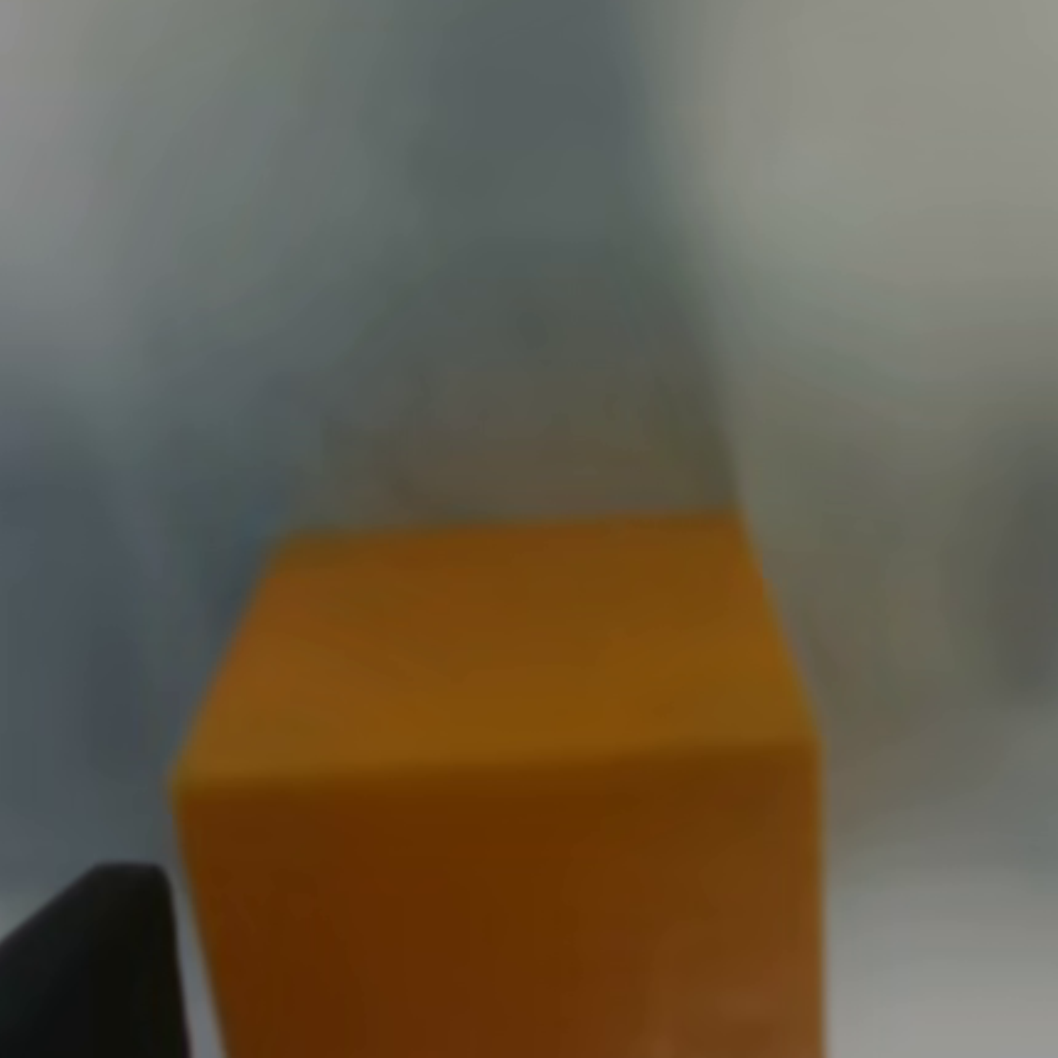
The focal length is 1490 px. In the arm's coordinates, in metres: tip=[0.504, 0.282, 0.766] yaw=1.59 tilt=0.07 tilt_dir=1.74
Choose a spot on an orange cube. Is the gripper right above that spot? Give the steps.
Orange cube: pixel (510, 810)
Going straight down, the gripper lands at: (660, 911)
Error right in the picture ≈ -0.012 m
Error up in the picture ≈ 0.020 m
Picture right, in the arm's axes = (cos(yaw), sin(yaw)) = (cos(1.59), sin(1.59)) = (-0.019, 1.000)
Picture up, in the arm's axes = (-sin(yaw), cos(yaw)) = (-1.000, -0.019)
Move = error right × picture right + error up × picture up = -0.012 × (-0.019, 1.000) + 0.020 × (-1.000, -0.019) = (-0.020, -0.012) m
Goal = tip + move = (0.504, 0.282) + (-0.020, -0.012) = (0.484, 0.270) m
Length of the move = √((-0.020)² + (-0.012)²) = 0.023 m
Lined up (within 0.02 m)? 0.023 ≥ 0.02, so no
